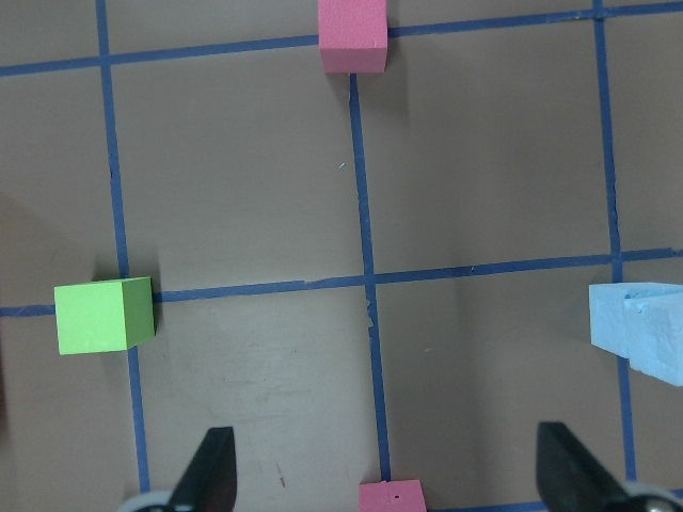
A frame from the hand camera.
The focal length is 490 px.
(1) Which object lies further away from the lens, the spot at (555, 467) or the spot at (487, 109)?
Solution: spot at (487, 109)
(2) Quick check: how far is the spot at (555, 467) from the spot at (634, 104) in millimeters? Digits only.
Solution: 458
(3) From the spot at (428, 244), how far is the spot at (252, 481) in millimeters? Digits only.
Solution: 293
